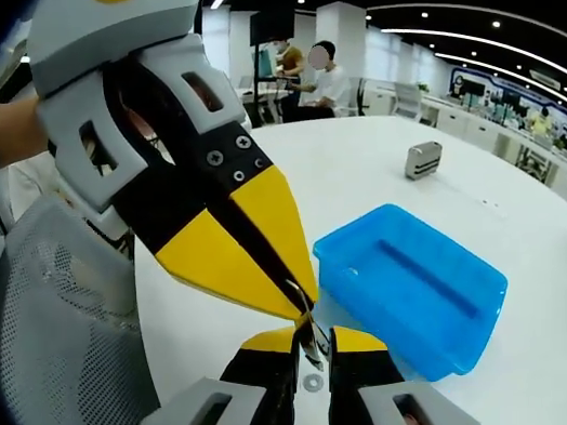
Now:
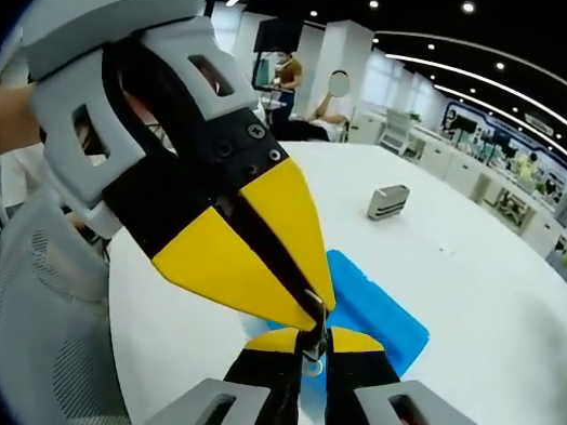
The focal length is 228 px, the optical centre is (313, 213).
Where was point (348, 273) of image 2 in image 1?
[409, 225]
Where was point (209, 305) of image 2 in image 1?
hidden
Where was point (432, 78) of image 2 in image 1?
[431, 47]
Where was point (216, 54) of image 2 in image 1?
moved
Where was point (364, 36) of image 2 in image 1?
[356, 15]
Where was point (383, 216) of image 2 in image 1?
[421, 175]
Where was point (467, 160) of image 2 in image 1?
[483, 122]
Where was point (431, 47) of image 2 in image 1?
[424, 15]
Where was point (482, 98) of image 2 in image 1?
[484, 60]
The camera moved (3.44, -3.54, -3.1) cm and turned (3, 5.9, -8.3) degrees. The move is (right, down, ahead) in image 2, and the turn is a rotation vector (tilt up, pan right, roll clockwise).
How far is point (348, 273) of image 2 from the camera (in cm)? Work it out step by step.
Match in image 1: (409, 225)
Lens distortion: too large to triangulate
Depth ≈ 29.2 cm
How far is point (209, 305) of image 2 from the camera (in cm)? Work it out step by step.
Match in image 1: hidden, so can't triangulate
Depth ≈ 24.7 cm
